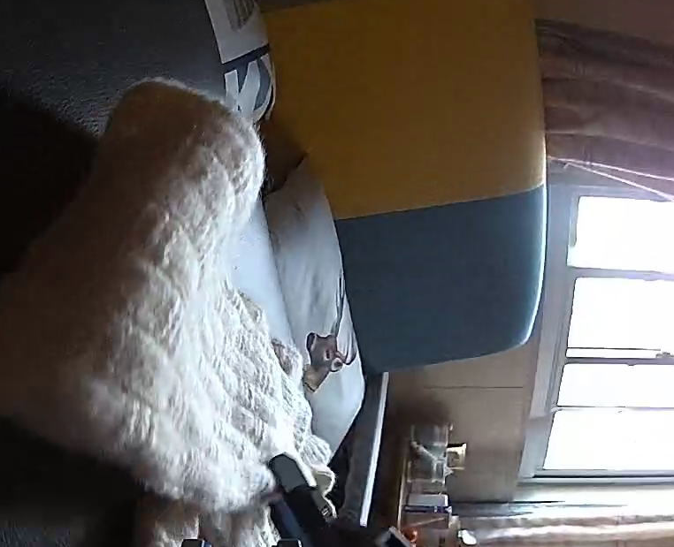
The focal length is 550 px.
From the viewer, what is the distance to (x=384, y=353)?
3.664ft

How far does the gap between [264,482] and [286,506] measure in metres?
0.016

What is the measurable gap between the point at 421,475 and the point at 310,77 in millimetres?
1099

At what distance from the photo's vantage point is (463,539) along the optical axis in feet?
5.270

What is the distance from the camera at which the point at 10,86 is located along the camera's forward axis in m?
0.152

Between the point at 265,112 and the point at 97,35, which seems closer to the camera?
the point at 97,35

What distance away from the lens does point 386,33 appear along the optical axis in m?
0.797

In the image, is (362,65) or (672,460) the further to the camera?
(672,460)

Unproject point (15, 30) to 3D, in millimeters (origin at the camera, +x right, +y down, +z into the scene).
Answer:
(-104, -93, 154)

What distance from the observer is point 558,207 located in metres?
1.282

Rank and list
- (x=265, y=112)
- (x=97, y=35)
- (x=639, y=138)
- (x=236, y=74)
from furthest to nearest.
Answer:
(x=639, y=138) > (x=265, y=112) > (x=236, y=74) > (x=97, y=35)

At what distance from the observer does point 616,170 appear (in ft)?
3.313

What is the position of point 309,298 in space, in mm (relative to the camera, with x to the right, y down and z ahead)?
(-41, 37, 809)

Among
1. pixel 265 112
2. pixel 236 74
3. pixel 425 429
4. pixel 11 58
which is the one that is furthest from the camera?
pixel 425 429

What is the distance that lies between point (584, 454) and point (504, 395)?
0.498m

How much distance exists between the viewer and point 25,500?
14.0 centimetres

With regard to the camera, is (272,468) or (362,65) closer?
(272,468)

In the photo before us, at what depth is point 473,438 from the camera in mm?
1646

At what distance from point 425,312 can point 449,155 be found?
0.326 metres

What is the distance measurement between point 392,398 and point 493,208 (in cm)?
77.2

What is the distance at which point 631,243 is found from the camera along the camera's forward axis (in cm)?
132.2

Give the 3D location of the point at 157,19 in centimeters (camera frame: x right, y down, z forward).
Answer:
(-8.6, -14.0, 25.7)

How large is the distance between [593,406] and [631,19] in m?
1.185
